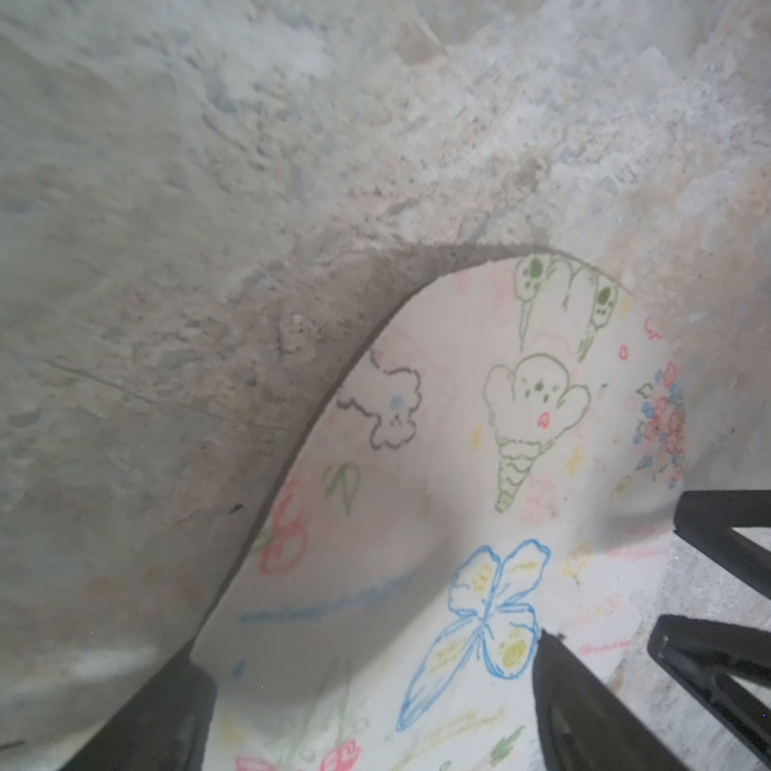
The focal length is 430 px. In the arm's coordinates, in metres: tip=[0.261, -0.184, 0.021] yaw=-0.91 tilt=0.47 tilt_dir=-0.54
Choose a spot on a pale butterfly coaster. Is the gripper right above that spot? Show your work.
Pale butterfly coaster: pixel (481, 488)
Going straight down, the gripper lands at: (360, 600)
Gap right in the picture: about 0.034 m
Gap up in the picture: about 0.021 m
Picture right, in the arm's axes = (cos(yaw), sin(yaw)) = (cos(-0.91), sin(-0.91)) = (0.614, -0.790)
Picture up, in the arm's axes = (-sin(yaw), cos(yaw)) = (0.790, 0.614)
Move = gap right * picture right + gap up * picture up = 0.034 * (0.614, -0.790) + 0.021 * (0.790, 0.614) = (0.037, -0.014) m
New position = tip + move = (0.261, -0.184) + (0.037, -0.014) = (0.298, -0.198) m
Distance to move = sqrt(0.037^2 + (-0.014)^2) = 0.040 m
Lined up (within 0.02 m)? 0.040 >= 0.02, so no
